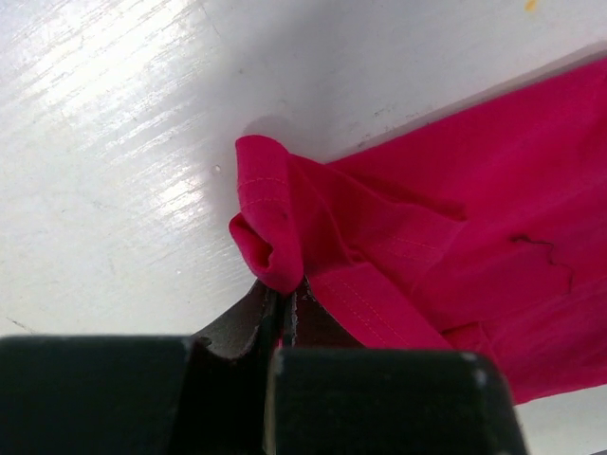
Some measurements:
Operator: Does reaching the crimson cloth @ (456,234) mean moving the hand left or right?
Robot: Right
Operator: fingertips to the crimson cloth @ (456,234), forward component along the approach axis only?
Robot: Roughly 1.1 centimeters
